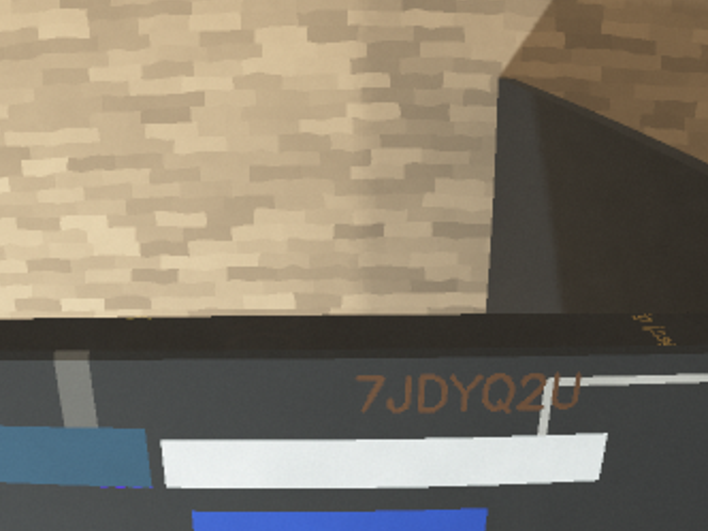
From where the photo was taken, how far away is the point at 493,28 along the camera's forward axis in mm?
936

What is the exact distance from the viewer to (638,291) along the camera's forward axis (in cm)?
53.8

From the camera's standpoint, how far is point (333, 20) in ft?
3.031

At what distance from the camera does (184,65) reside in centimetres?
93.1
